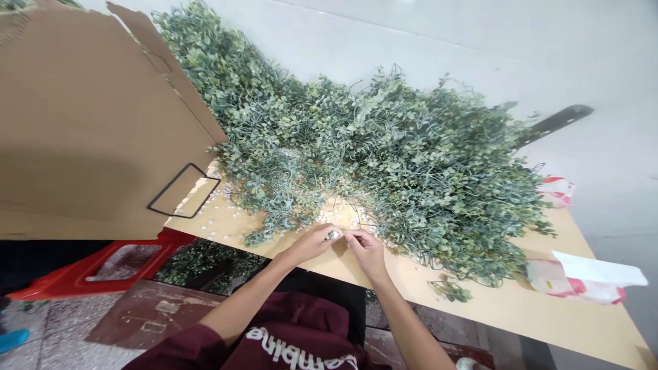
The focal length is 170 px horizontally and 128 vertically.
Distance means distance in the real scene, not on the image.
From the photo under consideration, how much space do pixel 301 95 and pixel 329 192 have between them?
15.29 inches

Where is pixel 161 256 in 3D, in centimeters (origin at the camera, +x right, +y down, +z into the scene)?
(-86.9, 48.9, 81.7)

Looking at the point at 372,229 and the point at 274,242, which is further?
the point at 372,229

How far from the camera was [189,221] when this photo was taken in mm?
384

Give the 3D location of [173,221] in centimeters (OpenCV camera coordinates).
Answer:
(-37.4, 11.6, 38.1)

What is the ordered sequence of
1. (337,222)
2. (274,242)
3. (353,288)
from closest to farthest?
(274,242), (337,222), (353,288)

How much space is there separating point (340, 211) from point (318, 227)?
11.6 cm

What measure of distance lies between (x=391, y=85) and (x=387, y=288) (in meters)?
0.595

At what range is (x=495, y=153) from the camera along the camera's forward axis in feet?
1.310

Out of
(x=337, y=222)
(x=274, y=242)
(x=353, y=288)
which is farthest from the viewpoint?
(x=353, y=288)

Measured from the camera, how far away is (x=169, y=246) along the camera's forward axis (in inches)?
34.33

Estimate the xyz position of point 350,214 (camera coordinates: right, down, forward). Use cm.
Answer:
(5.8, 10.6, 45.9)

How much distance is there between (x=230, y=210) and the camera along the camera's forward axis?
0.413m

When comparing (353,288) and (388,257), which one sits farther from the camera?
(353,288)

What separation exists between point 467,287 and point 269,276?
450mm

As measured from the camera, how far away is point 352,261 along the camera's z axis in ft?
1.291

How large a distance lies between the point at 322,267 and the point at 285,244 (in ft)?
0.353

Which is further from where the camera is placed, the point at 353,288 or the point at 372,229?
the point at 353,288

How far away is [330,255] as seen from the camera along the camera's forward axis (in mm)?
394

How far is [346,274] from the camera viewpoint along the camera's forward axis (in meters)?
0.379

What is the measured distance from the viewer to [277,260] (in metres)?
0.339

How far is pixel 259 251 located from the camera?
1.224 feet

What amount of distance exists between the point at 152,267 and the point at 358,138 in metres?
1.237
